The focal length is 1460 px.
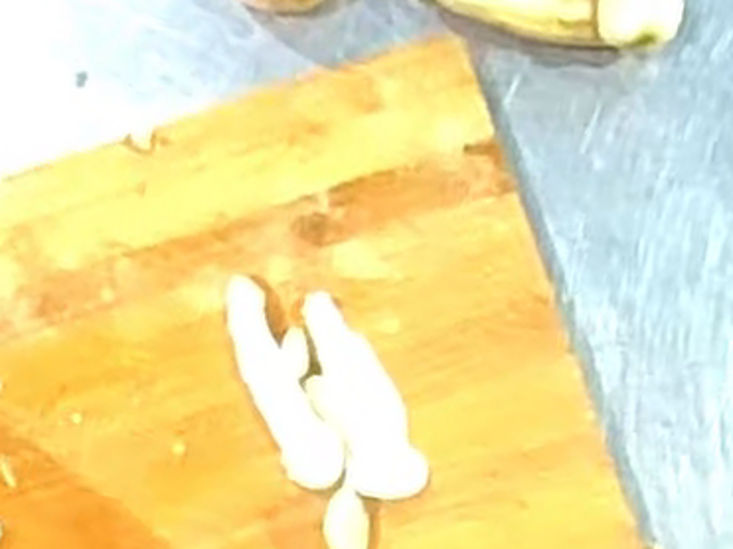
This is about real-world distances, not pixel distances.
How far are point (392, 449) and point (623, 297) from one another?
102mm

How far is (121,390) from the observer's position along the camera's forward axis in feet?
1.651

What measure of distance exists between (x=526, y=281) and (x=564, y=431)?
5.3 cm

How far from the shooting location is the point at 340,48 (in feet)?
1.748

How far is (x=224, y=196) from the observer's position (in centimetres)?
51.2

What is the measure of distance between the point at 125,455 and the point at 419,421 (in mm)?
101

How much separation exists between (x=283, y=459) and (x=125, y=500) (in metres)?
0.056

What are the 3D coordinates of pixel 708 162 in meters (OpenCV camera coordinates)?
(0.124, -0.040, 0.528)

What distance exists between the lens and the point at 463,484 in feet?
1.637

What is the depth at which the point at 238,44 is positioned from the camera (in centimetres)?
53.5

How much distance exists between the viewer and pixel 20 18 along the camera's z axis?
0.542 m

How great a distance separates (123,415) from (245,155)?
0.100 m

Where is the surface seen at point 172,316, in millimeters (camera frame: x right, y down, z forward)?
(-66, 15, 505)

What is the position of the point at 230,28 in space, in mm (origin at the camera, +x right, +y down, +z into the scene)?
(-49, -89, 537)

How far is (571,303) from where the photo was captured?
20.51 inches

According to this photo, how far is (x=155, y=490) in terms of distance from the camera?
0.499 metres

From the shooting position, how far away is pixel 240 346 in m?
0.499

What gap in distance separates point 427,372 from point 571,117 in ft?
0.360
